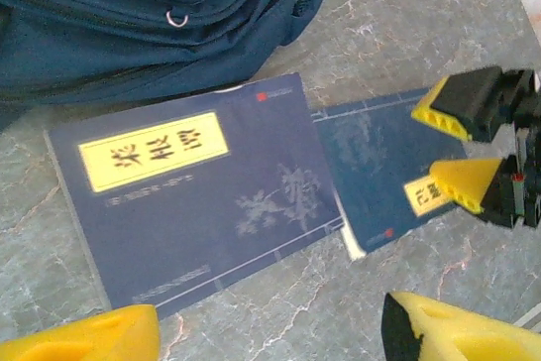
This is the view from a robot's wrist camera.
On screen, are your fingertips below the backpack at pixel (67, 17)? yes
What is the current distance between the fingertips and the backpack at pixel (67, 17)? around 0.19 metres
